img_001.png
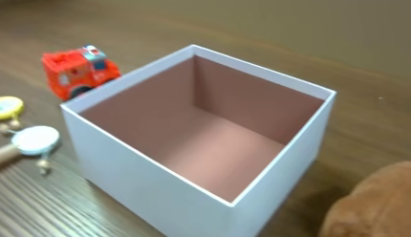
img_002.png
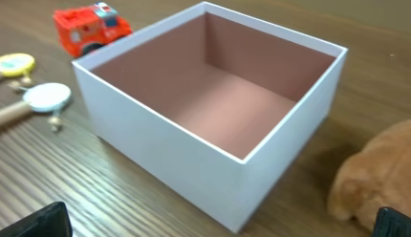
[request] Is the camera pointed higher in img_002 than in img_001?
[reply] no
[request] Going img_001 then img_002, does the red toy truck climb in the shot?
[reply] yes
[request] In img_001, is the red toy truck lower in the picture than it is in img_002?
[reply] yes
